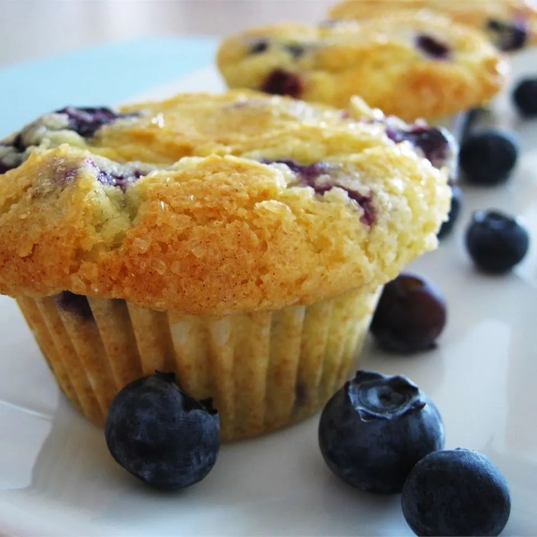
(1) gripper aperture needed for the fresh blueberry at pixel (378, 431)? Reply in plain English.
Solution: About 1.8 cm.
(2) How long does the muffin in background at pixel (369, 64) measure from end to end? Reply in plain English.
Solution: 7.4 cm, roughly.
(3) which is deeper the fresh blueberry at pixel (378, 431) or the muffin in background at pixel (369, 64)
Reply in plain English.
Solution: That's the muffin in background.
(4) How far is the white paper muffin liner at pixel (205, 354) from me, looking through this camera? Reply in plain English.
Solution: Roughly 18.2 cm.
